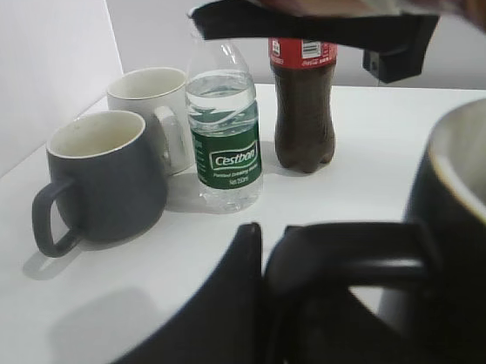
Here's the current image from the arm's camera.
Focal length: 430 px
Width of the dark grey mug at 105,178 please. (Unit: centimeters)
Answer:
Close to 10.2 centimeters.
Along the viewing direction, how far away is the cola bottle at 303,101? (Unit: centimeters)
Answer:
Maybe 39.7 centimeters.
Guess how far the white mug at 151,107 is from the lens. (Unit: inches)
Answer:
It's about 16.0 inches away.
